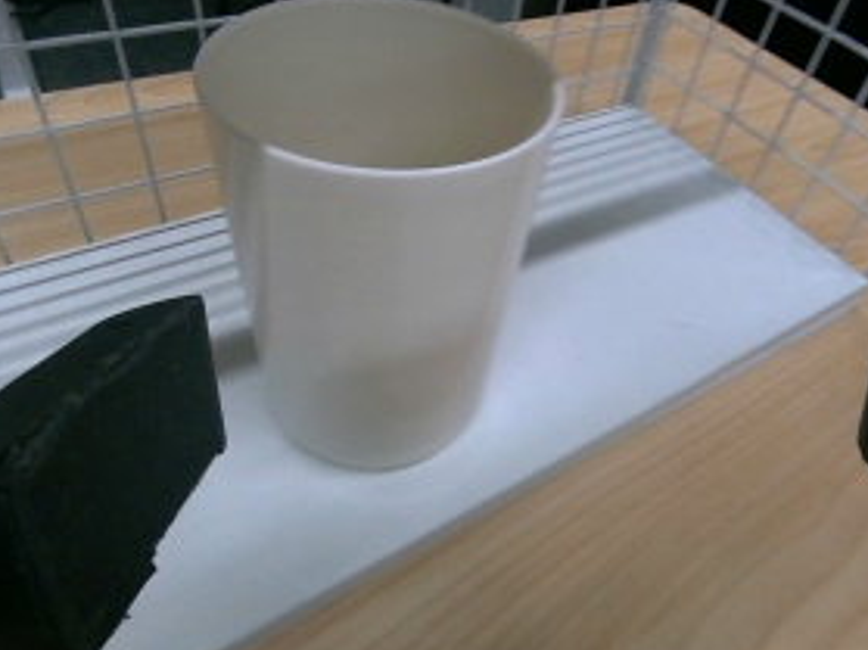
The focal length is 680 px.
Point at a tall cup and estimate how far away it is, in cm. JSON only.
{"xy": [381, 107], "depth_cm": 16.9}
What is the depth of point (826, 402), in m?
0.258
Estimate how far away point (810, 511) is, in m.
0.225
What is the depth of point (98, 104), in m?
0.318
